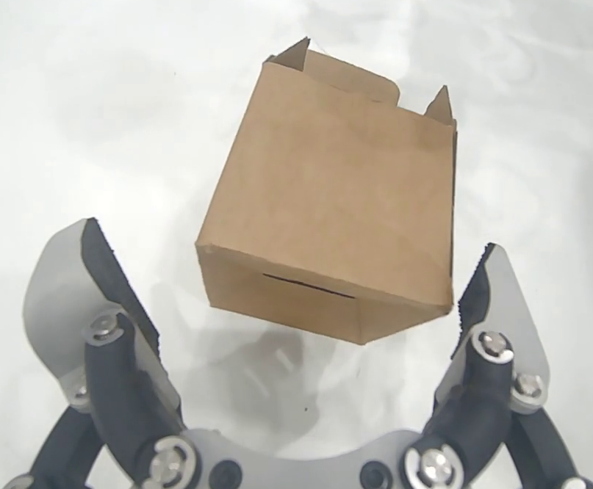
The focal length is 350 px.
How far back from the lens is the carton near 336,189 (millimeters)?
~119 mm

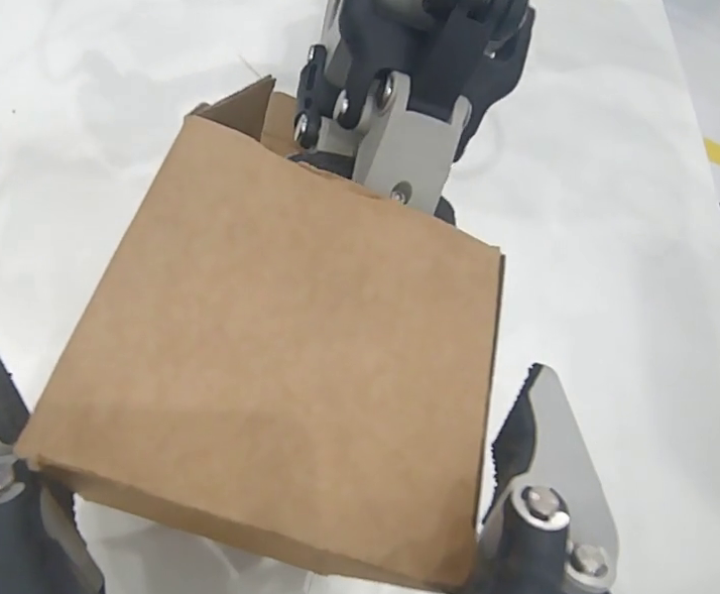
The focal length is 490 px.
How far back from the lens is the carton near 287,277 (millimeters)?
~100 mm

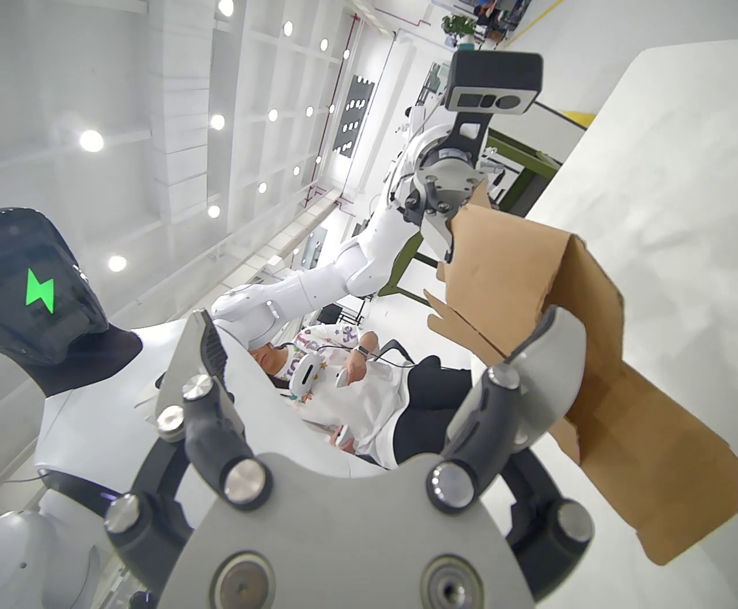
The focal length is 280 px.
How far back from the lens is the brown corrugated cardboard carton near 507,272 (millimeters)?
~160 mm

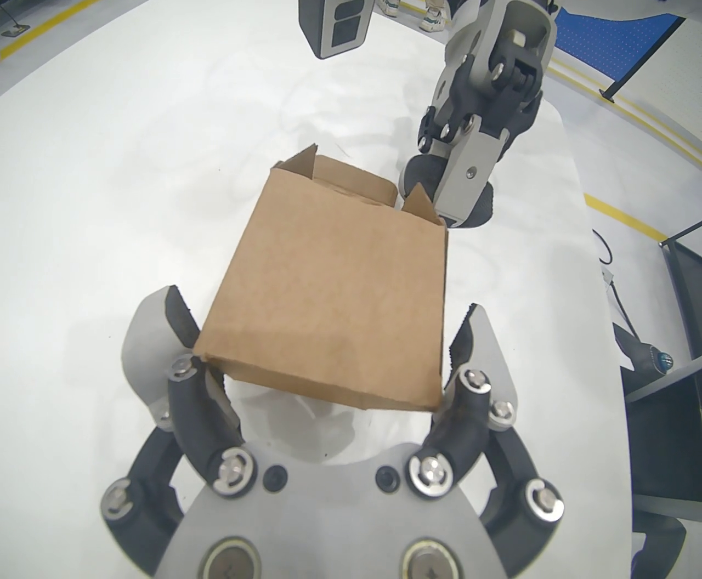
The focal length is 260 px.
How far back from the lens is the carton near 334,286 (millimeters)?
~95 mm

